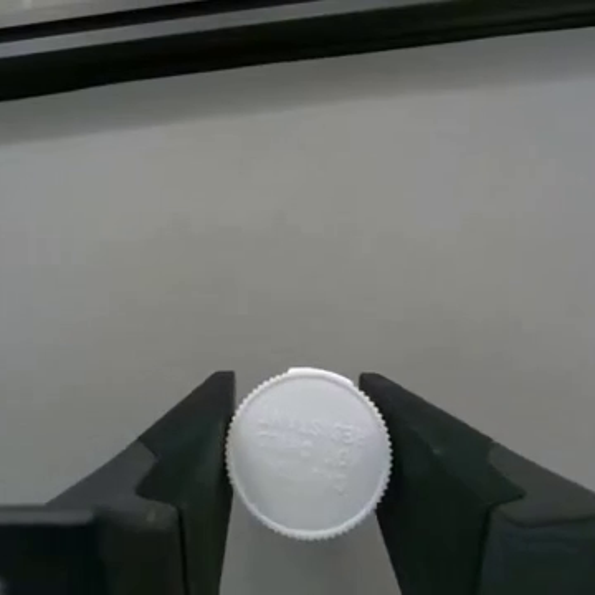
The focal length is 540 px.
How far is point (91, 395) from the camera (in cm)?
15.8
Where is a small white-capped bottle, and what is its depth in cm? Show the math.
Pixel: (309, 455)
Edges: (261, 384), (354, 524)
Size in pixels = √((354 - 261)² + (524 - 384)²) = 168 px
Physical size ≈ 2.5 cm
Distance from the camera = focal length × physical size / size in pixels = 540 × 2.5 / 168 = 8.0 cm
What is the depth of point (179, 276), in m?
0.17
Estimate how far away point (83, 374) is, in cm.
16.0
